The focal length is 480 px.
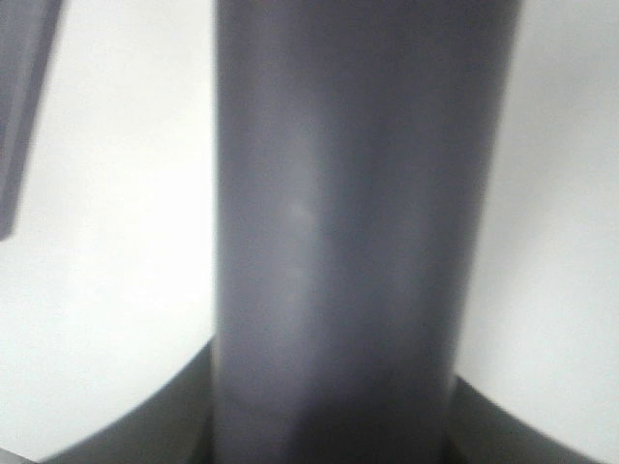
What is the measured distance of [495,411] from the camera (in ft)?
0.246

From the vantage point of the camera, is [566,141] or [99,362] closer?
[566,141]

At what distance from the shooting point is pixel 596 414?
0.265m

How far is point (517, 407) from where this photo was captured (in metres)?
0.272

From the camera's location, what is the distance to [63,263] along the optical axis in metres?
0.299

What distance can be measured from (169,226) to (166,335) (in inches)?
2.73

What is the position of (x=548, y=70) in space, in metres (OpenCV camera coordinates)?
(0.115, -0.070, 0.235)

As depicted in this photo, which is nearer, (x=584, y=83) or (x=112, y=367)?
(x=584, y=83)

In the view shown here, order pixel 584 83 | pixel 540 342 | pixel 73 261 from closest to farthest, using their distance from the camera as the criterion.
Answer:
pixel 584 83 < pixel 540 342 < pixel 73 261

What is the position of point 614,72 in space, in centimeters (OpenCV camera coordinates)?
(14.4, -6.8, 23.1)

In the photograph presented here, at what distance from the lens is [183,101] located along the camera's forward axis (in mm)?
267

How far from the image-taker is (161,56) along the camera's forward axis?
0.264 meters

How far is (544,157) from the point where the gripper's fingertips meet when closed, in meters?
0.179

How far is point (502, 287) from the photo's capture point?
259 mm

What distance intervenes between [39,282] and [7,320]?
1.48 inches

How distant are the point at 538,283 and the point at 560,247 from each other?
2.2 centimetres

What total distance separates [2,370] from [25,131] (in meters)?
0.164

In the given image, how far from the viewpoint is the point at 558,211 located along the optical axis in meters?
0.247

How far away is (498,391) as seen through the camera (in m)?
0.271

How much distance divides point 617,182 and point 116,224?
0.889 feet

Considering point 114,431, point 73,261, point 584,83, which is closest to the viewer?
point 114,431

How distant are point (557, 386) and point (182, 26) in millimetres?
280

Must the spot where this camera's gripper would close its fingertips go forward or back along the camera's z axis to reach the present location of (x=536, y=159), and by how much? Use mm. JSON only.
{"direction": "forward", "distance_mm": 123}

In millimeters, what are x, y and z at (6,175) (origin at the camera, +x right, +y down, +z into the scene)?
(-173, -23, 279)

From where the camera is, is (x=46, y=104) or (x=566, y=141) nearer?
(x=566, y=141)

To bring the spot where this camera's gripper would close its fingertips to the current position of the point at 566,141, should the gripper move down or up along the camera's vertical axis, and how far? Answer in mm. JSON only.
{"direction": "up", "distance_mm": 68}

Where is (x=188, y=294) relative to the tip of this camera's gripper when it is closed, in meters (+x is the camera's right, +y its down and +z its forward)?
(-0.073, 0.016, 0.170)
